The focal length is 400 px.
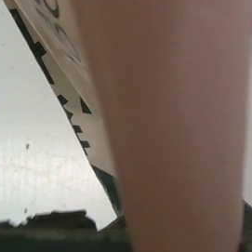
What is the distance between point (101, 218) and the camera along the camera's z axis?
0.375 meters

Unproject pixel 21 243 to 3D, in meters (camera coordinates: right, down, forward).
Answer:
(-0.008, 0.010, 0.036)

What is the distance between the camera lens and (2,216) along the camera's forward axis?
0.369 metres

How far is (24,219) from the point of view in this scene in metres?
0.371

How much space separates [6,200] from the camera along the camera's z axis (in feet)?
1.193

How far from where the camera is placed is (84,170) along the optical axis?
35.9 centimetres

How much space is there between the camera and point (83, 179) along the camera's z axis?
361 mm

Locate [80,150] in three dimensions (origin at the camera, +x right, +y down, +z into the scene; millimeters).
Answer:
(-37, 20, 352)

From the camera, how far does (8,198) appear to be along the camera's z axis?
14.30 inches

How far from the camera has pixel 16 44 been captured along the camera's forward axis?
323 millimetres

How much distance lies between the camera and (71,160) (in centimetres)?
35.5
